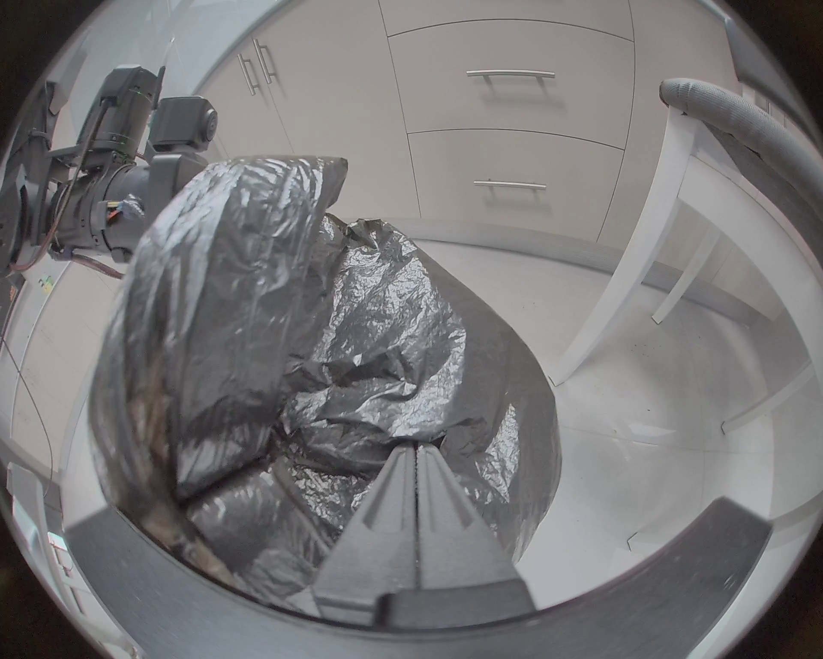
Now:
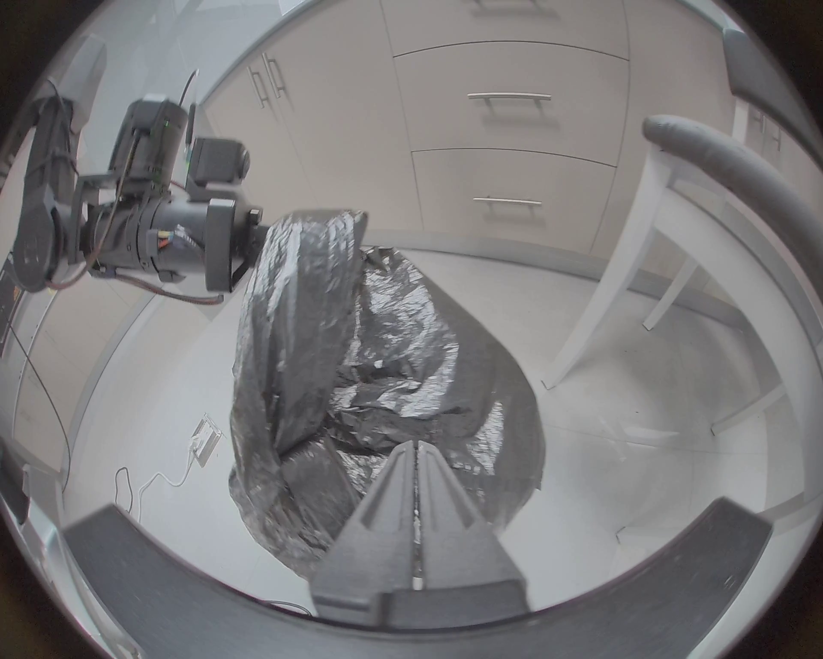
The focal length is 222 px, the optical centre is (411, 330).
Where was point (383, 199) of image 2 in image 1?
[378, 186]
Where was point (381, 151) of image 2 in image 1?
[375, 135]
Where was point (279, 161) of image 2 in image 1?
[270, 149]
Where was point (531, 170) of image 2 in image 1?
[535, 152]
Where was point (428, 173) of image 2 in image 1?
[424, 157]
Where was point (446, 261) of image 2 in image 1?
[445, 251]
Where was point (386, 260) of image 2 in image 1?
[373, 235]
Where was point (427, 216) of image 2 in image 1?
[424, 202]
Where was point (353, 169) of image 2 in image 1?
[346, 154]
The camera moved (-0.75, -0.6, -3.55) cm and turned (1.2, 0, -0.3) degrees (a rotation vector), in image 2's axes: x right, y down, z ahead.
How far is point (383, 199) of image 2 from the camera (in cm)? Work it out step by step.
Match in image 1: (378, 186)
Lens distortion: too large to triangulate
Depth by eye ~ 57.4 cm
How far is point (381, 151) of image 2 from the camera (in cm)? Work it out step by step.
Match in image 1: (375, 135)
Lens distortion: too large to triangulate
Depth by eye ~ 45.9 cm
